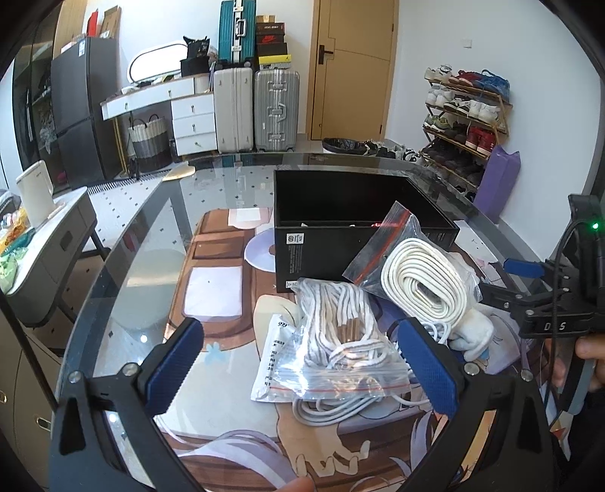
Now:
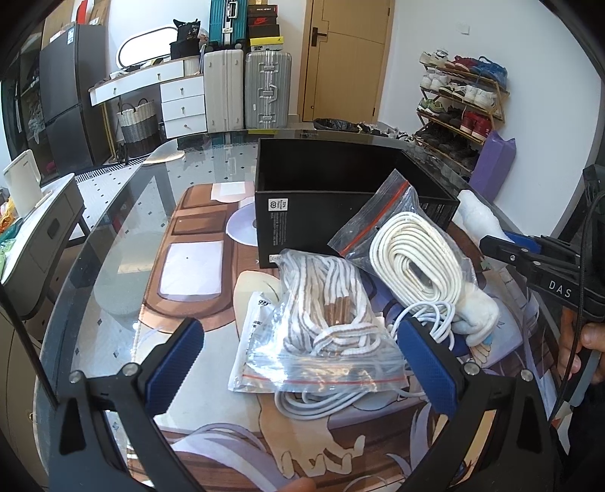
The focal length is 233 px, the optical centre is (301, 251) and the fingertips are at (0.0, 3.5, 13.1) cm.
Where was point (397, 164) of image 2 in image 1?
[402, 191]
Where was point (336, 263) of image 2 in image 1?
[346, 288]
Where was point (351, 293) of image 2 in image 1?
[360, 315]
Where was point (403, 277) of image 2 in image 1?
[412, 296]
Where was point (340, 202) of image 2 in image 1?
[350, 236]
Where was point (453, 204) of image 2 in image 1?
[452, 232]
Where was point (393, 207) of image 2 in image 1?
[397, 236]
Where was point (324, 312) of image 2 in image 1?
[337, 333]
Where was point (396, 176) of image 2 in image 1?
[398, 208]
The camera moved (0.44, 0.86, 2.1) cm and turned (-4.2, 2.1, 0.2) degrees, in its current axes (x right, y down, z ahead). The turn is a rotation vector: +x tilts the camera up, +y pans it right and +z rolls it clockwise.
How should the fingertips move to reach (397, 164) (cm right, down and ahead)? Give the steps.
Match in image 1: (402, 191)
Lens distortion: too large to triangulate
Depth: about 25.6 cm
Right of the camera: about 11.9 cm
Down from the camera: about -10.8 cm
Offset = (right, down, depth) - fingertips = (11.9, -10.8, 25.6) - (0.0, 3.5, 13.1) = (11.9, -14.3, 12.5) cm
Between the fingers? no
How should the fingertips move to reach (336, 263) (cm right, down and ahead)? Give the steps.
Match in image 1: (346, 288)
Lens distortion: small
Corrected for the turn = (346, 288) rotated by (4.2, -2.1, -0.2) degrees = (337, 270)
Parallax in y = 270 - 263 = 7 px, too small to triangulate
Depth: about 16.0 cm
Right of the camera = (x - centre x) * depth / focal length = (336 - 301) * 16.0 / 233 = 2.4 cm
Down from the camera = (y - centre y) * depth / focal length = (263 - 251) * 16.0 / 233 = 0.8 cm
Offset = (right, down, depth) - fingertips = (2.4, 0.8, 16.0) - (0.0, 3.5, 13.1) = (2.4, -2.7, 2.9) cm
Between the fingers? no
